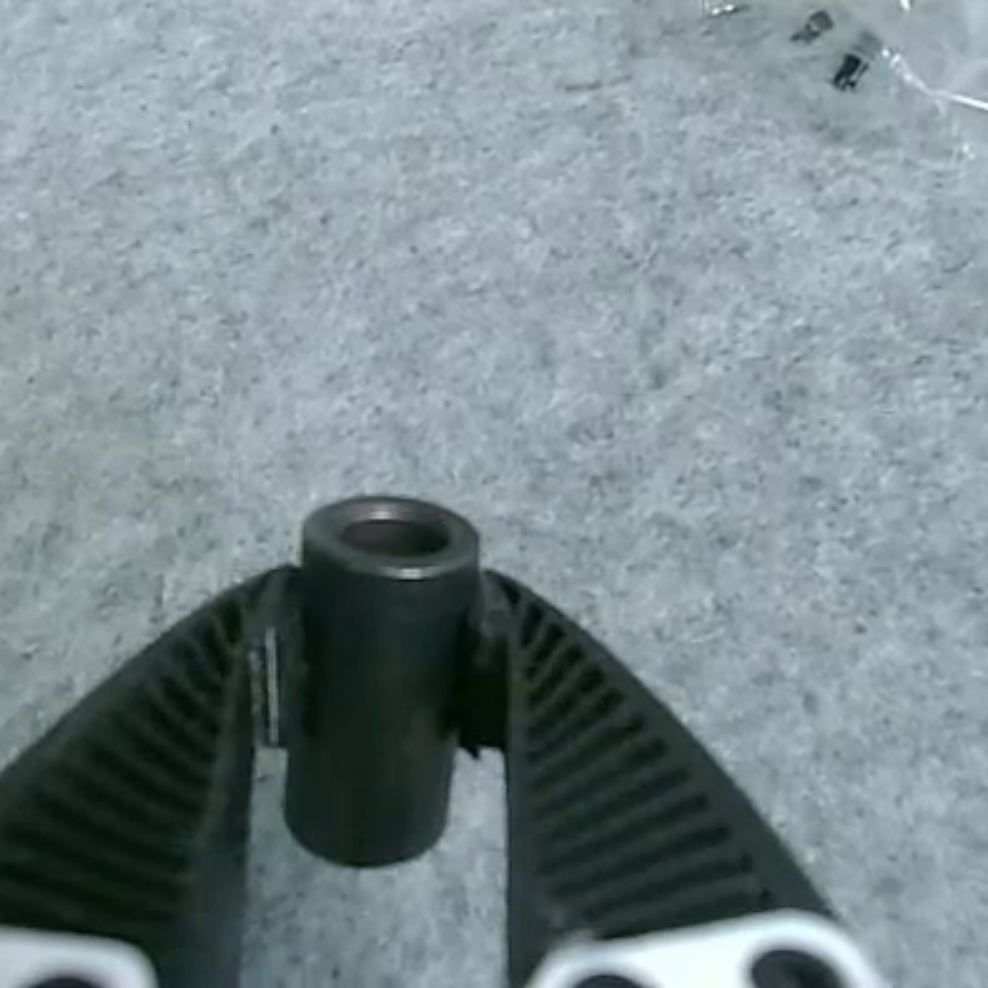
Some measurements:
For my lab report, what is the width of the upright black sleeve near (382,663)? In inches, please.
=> Around 0.9 in
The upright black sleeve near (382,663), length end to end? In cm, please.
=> Around 4.2 cm
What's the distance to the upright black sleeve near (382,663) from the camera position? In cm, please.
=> Around 12.3 cm
